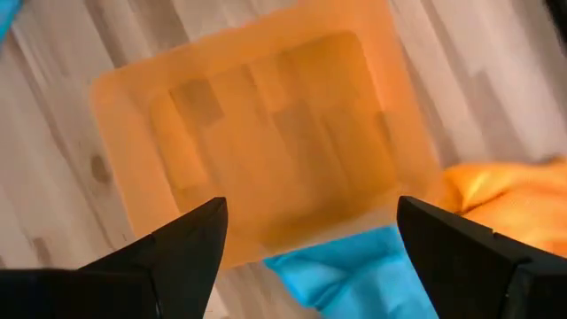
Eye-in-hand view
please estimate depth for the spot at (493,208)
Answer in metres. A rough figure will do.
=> 0.26
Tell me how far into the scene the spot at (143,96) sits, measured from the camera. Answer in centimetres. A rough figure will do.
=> 30
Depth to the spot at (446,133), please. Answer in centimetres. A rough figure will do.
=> 28
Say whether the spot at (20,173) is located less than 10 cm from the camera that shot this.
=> No.
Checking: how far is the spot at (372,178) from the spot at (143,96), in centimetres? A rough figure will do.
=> 25
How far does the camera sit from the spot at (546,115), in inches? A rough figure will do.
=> 11
